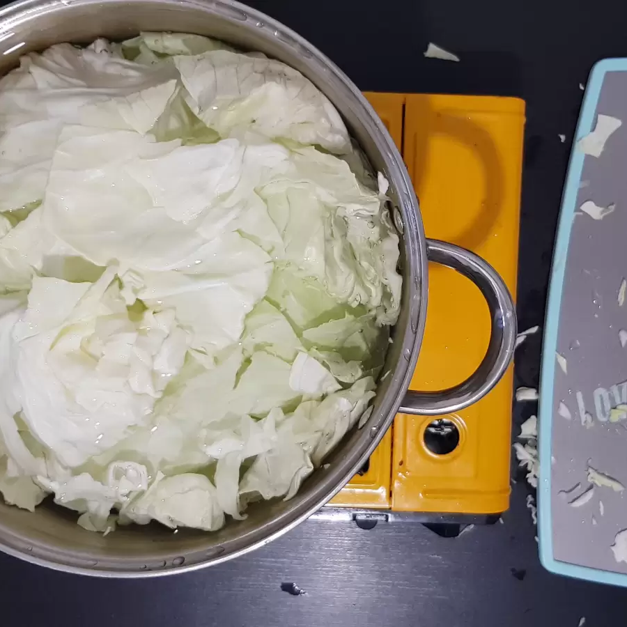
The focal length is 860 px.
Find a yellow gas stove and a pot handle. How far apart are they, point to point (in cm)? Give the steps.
Yellow gas stove: at (458, 313), depth: about 52.8 cm
Pot handle: at (493, 347), depth: about 45.1 cm
Gap in the image plane: about 2.1 cm
Depth gap = 52.8 - 45.1 = 7.7 cm
Total distance = sqrt(gap in the image plane^2 + depth gap^2) = sqrt(2.1^2 + 7.7^2) = 8.0 cm
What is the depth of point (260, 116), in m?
0.42
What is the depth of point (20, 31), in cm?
42.4
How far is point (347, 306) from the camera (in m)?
0.46
